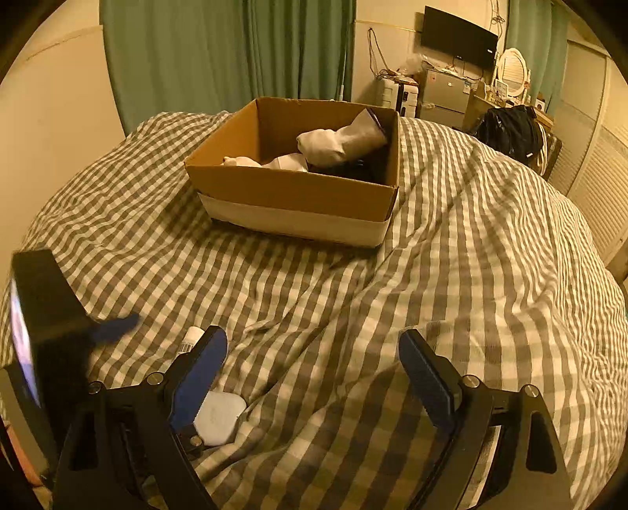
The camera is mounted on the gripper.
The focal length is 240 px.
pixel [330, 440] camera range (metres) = 0.098
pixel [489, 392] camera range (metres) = 0.059
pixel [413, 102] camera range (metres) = 1.394
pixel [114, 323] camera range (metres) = 0.151
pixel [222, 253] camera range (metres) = 0.269
